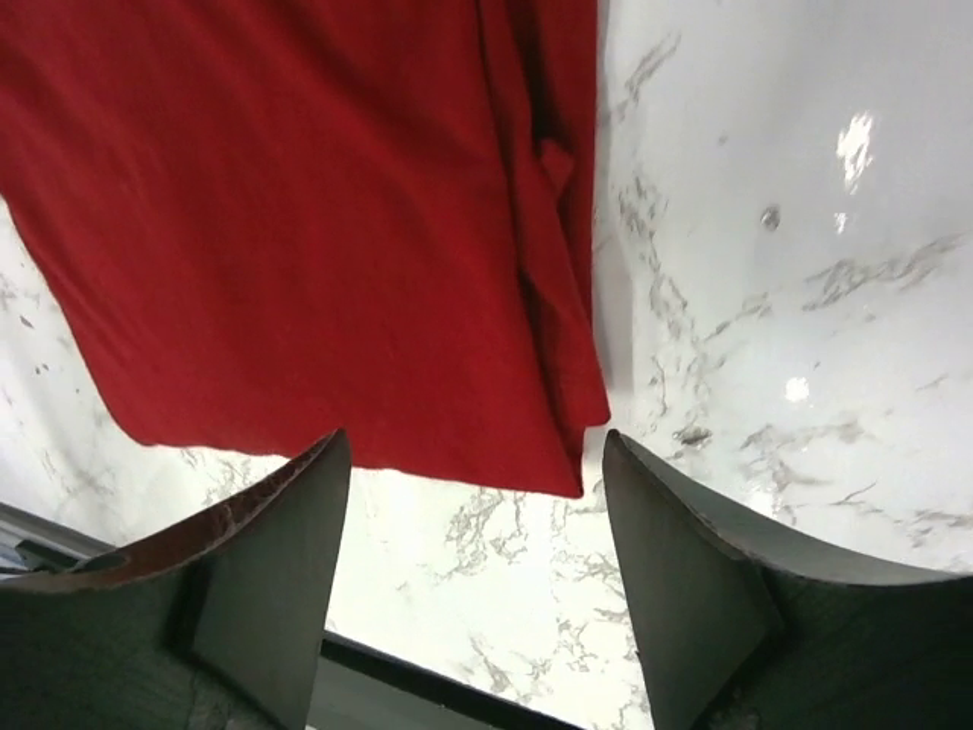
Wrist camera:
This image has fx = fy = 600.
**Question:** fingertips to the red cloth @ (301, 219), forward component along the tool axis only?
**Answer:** 0.097 metres

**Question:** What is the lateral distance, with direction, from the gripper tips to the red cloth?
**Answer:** 0.063 metres left

